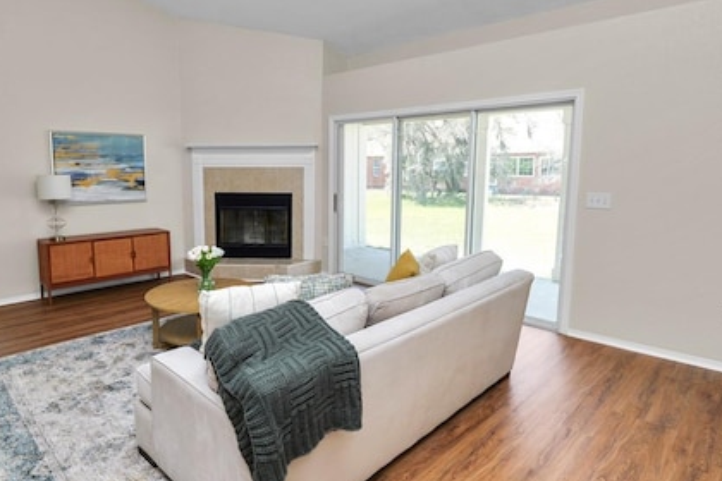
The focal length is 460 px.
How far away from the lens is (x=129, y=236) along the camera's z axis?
5.04 m

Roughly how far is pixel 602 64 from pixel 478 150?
3.91 ft

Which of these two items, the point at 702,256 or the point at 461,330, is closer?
the point at 461,330

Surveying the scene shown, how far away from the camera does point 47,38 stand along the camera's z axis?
442cm

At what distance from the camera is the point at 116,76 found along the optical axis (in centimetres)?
502

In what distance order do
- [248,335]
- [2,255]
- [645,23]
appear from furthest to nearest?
[2,255] → [645,23] → [248,335]

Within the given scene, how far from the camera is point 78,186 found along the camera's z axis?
4871 mm

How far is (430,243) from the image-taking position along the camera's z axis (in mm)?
5280

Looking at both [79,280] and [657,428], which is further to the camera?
[79,280]

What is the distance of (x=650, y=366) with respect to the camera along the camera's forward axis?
12.4 ft

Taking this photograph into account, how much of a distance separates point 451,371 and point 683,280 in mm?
2291

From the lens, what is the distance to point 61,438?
2.30 m

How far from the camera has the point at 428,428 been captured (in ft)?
8.42

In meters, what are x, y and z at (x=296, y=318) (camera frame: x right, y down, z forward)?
(-0.28, 0.32, 1.91)

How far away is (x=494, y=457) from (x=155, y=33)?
5583 millimetres

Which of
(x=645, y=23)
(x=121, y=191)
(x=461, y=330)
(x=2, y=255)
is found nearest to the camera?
(x=461, y=330)

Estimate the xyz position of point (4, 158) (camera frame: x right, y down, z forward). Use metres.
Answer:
(-3.71, -0.85, 4.28)

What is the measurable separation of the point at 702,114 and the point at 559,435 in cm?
249

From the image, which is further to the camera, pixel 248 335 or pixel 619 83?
pixel 619 83

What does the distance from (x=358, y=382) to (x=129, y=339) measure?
2625mm

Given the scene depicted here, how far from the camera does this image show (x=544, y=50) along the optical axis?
4.13m

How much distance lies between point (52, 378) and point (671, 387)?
4143 mm

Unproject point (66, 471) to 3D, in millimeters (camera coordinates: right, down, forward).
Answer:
(-1421, 1114, 2069)
